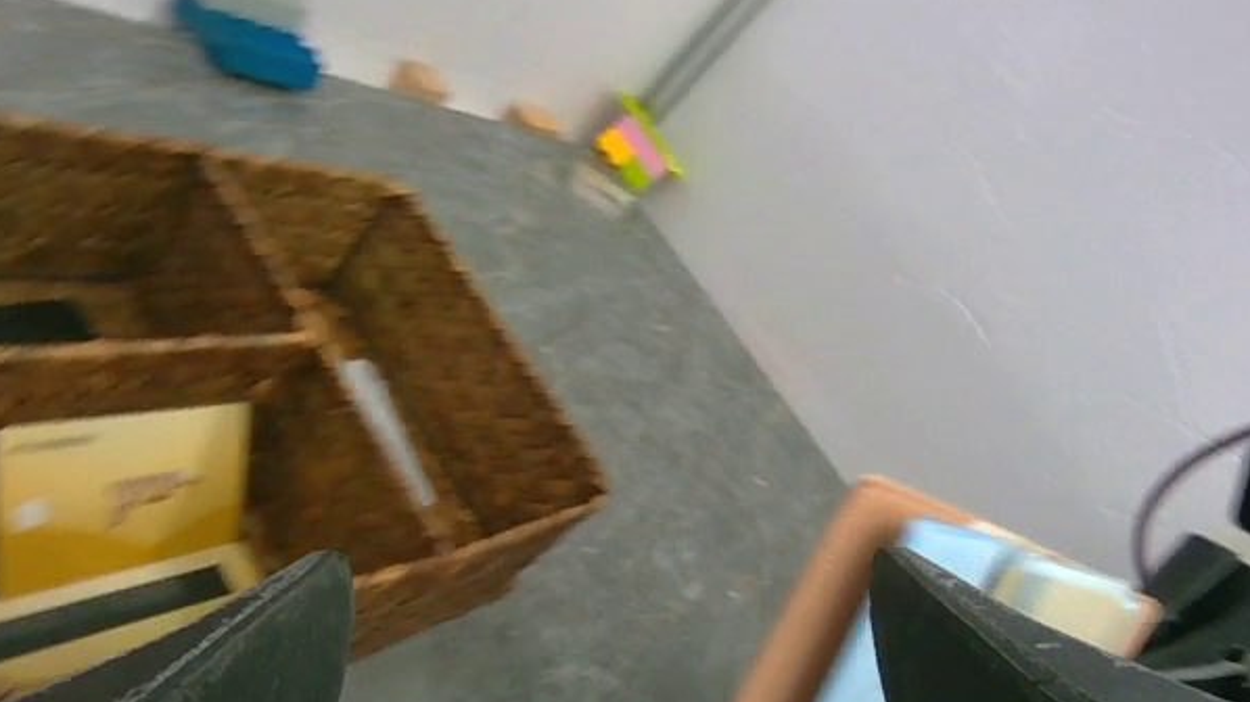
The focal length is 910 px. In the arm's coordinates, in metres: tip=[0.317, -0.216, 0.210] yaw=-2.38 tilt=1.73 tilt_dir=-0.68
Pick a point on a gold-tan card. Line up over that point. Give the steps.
Gold-tan card: at (109, 487)
Going straight down, the gripper lands: below the picture
Offset right in the picture: about -0.078 m
Offset up in the picture: about 0.114 m
Picture right, in the arm's axes = (cos(yaw), sin(yaw)) = (cos(-2.38), sin(-2.38)) = (-0.724, -0.690)
Picture up, in the arm's axes = (-sin(yaw), cos(yaw)) = (0.690, -0.724)
Move = offset right * picture right + offset up * picture up = -0.078 * (-0.724, -0.690) + 0.114 * (0.690, -0.724) = (0.135, -0.029) m
New position = tip + move = (0.317, -0.216) + (0.135, -0.029) = (0.452, -0.245) m
Distance to move = sqrt(0.135^2 + (-0.029)^2) = 0.138 m
Lined up before the move (within 0.02 m)? 0.138 >= 0.02, so no
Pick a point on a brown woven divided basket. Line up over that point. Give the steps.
Brown woven divided basket: at (245, 268)
Going straight down, the gripper lands: below the picture
Offset right in the picture: about -0.079 m
Offset up in the picture: about 0.201 m
Picture right, in the arm's axes = (cos(yaw), sin(yaw)) = (cos(-2.38), sin(-2.38)) = (-0.724, -0.690)
Picture up, in the arm's axes = (-sin(yaw), cos(yaw)) = (0.690, -0.724)
Move = offset right * picture right + offset up * picture up = -0.079 * (-0.724, -0.690) + 0.201 * (0.690, -0.724) = (0.196, -0.091) m
New position = tip + move = (0.317, -0.216) + (0.196, -0.091) = (0.513, -0.307) m
Distance to move = sqrt(0.196^2 + (-0.091)^2) = 0.216 m
Lined up before the move (within 0.02 m)? 0.216 >= 0.02, so no
